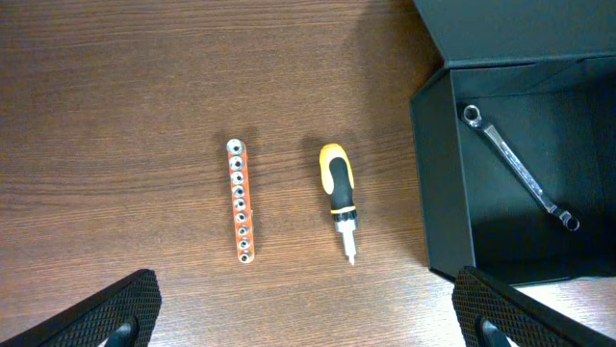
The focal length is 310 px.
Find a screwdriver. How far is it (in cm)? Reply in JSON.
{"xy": [337, 173], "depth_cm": 29.4}
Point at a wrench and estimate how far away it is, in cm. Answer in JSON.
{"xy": [472, 115], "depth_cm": 33.1}
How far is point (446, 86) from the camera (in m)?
0.265
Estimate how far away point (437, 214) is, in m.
0.295
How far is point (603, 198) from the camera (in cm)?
33.0
